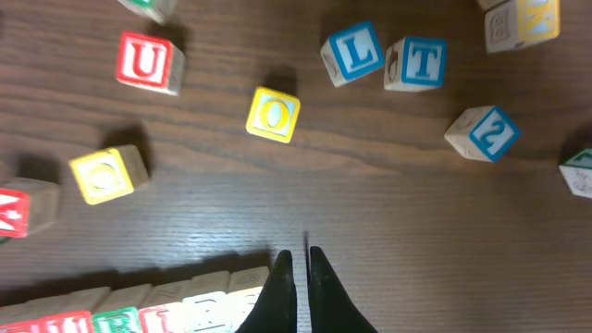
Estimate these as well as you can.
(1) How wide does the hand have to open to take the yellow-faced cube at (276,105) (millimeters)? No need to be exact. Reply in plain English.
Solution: It's about 30 mm across.
